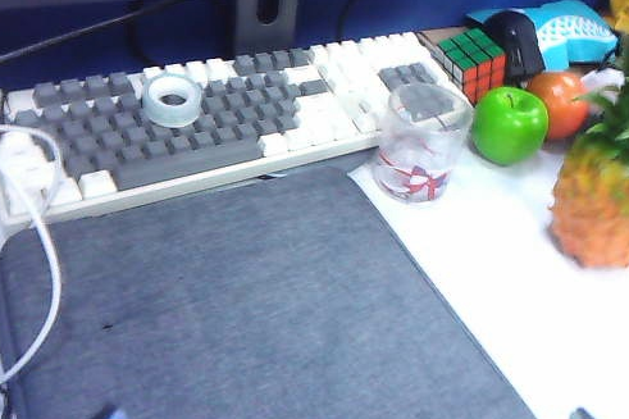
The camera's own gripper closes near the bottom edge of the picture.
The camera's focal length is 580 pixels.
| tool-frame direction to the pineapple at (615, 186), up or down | down |
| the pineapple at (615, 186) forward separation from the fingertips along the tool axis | 363 mm |
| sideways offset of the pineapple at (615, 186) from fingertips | 186 mm right |
